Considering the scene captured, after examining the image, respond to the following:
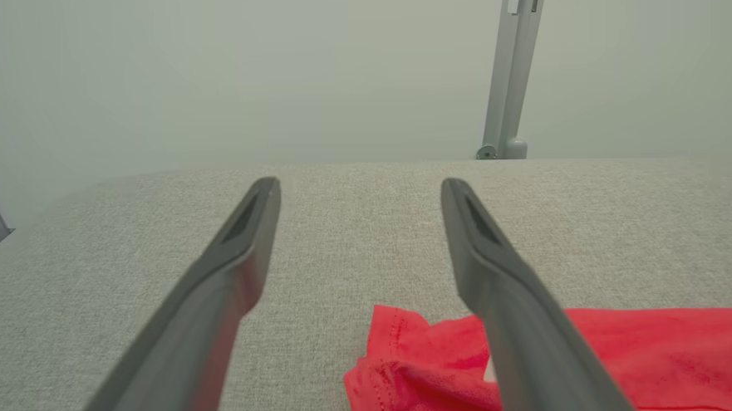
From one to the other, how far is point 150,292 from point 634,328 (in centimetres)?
28.8

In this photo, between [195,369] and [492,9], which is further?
[492,9]

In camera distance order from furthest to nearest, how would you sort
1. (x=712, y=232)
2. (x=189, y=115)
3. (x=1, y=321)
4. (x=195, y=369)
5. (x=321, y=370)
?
(x=189, y=115), (x=712, y=232), (x=1, y=321), (x=321, y=370), (x=195, y=369)

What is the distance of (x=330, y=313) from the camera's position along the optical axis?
0.251 metres

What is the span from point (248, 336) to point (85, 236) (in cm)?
19.5

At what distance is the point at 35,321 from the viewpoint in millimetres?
252

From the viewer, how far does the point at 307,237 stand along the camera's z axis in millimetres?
311

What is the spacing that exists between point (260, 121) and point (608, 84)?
606 mm

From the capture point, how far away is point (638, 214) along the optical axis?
0.335 metres

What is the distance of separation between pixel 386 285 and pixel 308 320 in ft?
0.181

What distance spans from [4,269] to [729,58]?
1.021m

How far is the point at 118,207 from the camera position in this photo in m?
0.364

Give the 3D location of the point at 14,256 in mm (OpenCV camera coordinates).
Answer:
(-287, 42, 317)

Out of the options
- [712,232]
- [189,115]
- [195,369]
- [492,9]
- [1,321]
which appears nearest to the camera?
[195,369]

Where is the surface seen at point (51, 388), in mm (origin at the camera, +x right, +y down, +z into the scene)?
(-169, 99, 214)

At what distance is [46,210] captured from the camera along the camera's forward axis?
0.381 meters

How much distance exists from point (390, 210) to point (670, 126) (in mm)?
693

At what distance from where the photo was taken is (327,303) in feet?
0.840

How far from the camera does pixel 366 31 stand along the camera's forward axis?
0.621 m

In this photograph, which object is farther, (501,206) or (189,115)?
(189,115)

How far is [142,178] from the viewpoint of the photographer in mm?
416

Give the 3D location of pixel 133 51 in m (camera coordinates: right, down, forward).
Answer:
(-0.373, -0.247, 0.614)

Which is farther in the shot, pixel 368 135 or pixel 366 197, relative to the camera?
pixel 368 135
